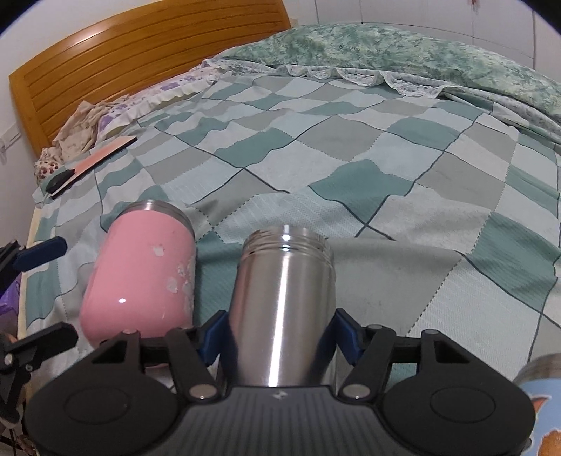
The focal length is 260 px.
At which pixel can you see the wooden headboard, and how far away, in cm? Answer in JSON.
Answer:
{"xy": [140, 52], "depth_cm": 88.8}

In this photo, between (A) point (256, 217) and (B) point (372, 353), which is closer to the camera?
(B) point (372, 353)

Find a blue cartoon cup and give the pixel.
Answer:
(540, 403)

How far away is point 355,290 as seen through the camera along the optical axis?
0.617 ft

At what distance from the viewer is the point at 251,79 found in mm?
665

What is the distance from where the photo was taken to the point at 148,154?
46.3 centimetres

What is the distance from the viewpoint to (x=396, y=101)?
0.46m

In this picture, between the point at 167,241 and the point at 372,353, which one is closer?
the point at 372,353

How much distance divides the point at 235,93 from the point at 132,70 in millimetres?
827

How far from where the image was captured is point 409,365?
127mm

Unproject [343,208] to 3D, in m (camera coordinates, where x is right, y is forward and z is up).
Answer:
(0.055, 0.232, 0.040)

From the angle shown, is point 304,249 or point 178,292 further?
point 178,292

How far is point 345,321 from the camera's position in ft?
0.36

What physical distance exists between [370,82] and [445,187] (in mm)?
496

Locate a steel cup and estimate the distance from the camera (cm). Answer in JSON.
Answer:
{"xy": [284, 309], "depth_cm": 10.9}

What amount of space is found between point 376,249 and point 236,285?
0.416ft

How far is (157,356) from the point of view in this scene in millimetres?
84

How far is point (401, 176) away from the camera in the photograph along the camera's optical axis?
0.27m

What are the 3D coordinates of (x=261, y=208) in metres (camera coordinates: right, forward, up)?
(-0.020, 0.245, 0.042)

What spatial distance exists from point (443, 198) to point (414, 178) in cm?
4.6
